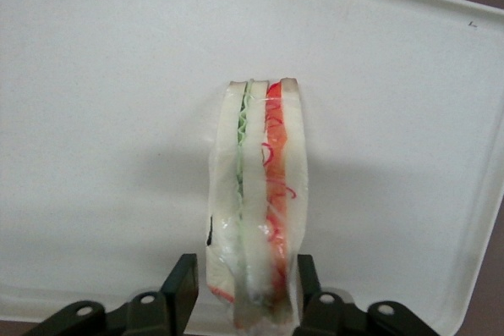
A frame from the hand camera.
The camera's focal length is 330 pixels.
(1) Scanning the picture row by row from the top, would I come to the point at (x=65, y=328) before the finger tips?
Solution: no
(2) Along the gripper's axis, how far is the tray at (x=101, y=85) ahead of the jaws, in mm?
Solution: 63 mm
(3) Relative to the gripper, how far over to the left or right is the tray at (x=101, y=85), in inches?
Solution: 3.8 in left
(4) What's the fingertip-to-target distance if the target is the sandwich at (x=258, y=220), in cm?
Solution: 2.7 cm
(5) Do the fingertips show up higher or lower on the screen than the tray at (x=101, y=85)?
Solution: lower
